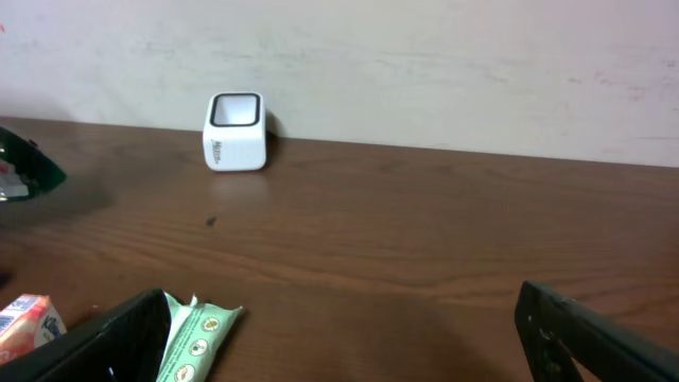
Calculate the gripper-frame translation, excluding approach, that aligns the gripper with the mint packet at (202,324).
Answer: 3.9 inches to the left and 4.9 inches down.
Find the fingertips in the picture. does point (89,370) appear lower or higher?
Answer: In the picture, point (89,370) appears lower than the fingertips.
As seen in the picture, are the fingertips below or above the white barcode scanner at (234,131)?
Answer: In the picture, the fingertips are below the white barcode scanner at (234,131).
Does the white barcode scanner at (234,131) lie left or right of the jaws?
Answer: Easy: left.
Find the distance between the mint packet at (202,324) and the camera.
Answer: Depth: 10.0 inches.
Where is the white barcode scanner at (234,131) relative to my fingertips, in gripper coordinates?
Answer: The gripper should go 5.8 inches to the left, 2.2 inches down and 15.9 inches forward.
